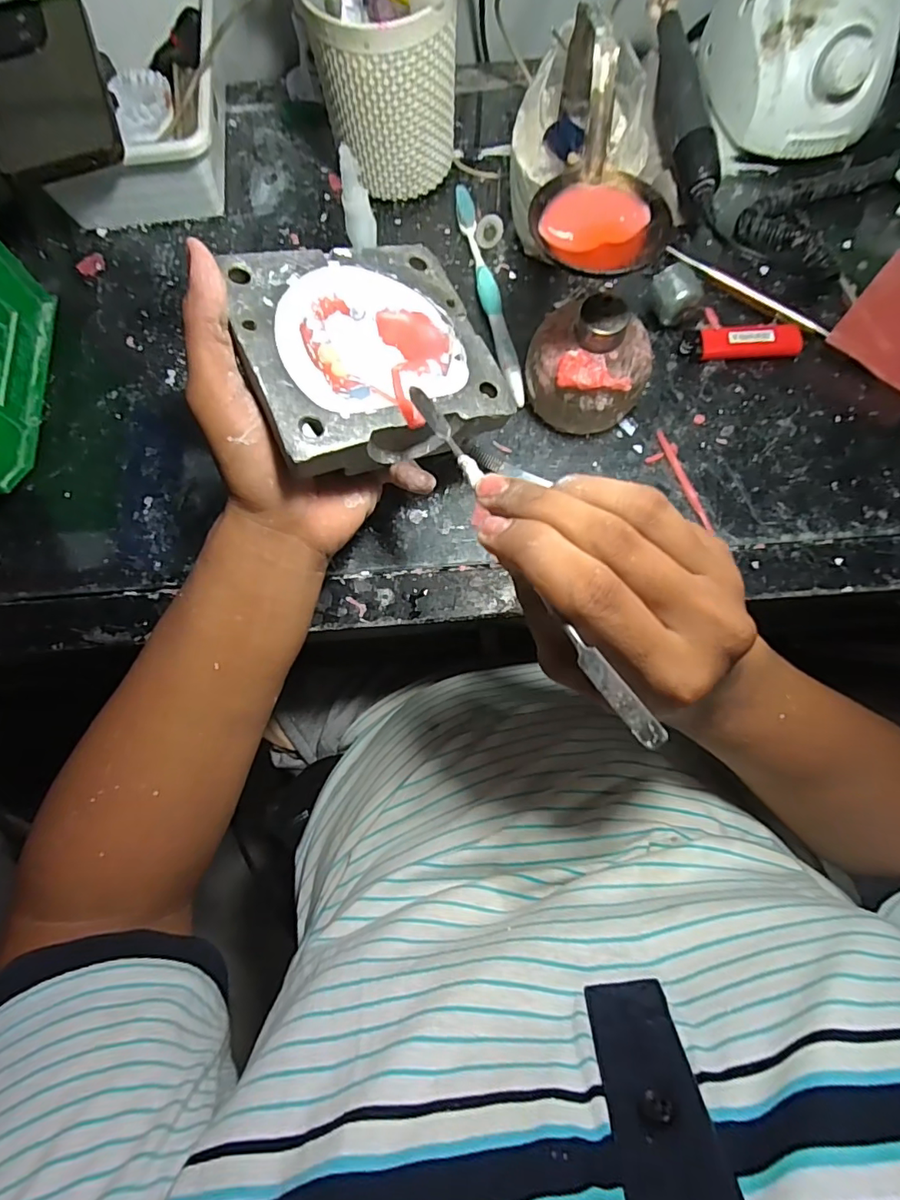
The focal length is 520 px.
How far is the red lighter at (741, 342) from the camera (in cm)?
36.5
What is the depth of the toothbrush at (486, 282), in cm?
37.9
